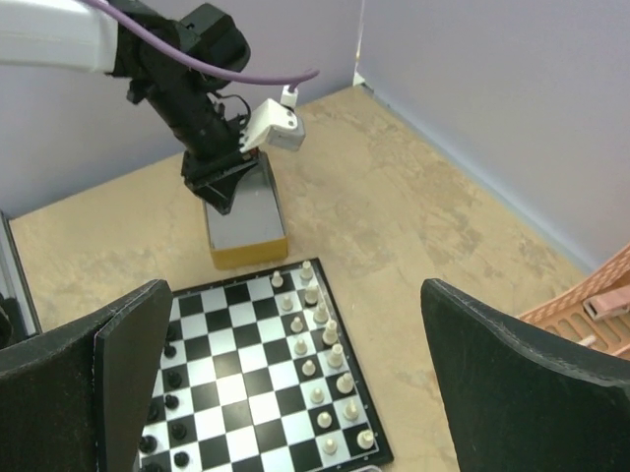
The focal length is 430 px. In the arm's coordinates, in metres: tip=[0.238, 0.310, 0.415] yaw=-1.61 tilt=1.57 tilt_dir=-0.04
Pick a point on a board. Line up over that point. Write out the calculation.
Board: at (258, 383)
Spot straight below the gripper: below the picture
Offset right in the picture ≈ -0.047 m
Offset up in the picture ≈ 0.106 m
Picture right, in the arm's axes = (cos(yaw), sin(yaw)) = (cos(-1.61), sin(-1.61)) = (-0.039, -0.999)
Picture up, in the arm's axes = (-sin(yaw), cos(yaw)) = (0.999, -0.039)
Move = offset right · picture right + offset up · picture up = -0.047 · (-0.039, -0.999) + 0.106 · (0.999, -0.039) = (0.108, 0.043) m
New position = tip + move = (0.238, 0.310) + (0.108, 0.043) = (0.346, 0.353) m
Distance to move = √(0.108² + 0.043²) = 0.116 m
Lined up to begin with (within 0.02 m)? 0.116 ≥ 0.02, so no
